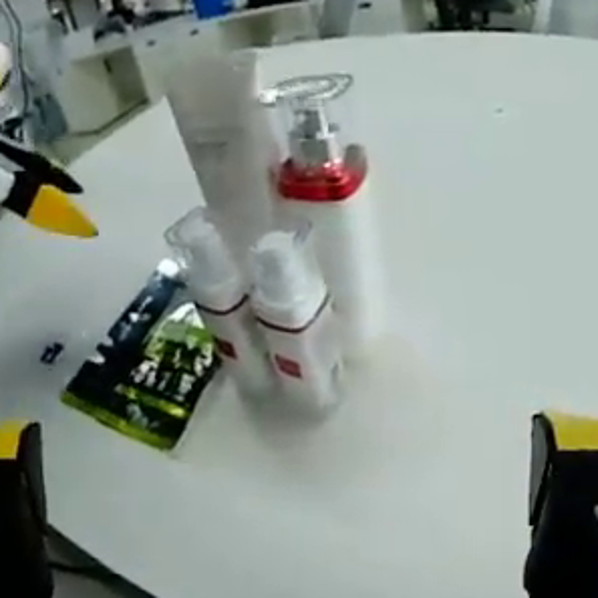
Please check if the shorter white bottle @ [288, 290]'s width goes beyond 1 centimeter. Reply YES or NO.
YES.
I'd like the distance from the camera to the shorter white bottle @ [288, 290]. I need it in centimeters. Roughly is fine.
Somewhere near 18 centimeters.
